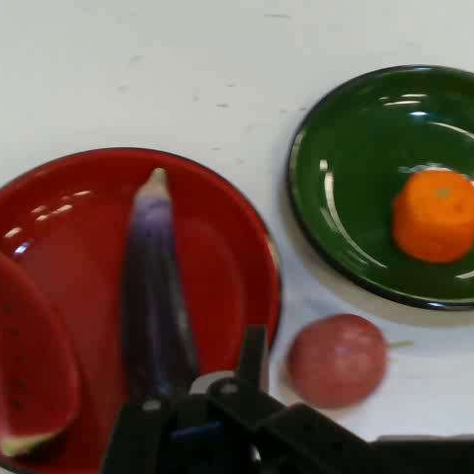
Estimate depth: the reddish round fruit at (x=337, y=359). 37.0 cm
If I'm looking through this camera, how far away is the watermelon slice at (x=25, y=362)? 36.0 cm
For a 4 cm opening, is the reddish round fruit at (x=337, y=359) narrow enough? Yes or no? no
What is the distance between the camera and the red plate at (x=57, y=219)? 46.5 cm
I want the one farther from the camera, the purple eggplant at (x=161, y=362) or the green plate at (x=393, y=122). the green plate
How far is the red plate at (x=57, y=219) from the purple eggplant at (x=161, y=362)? 16.1 cm
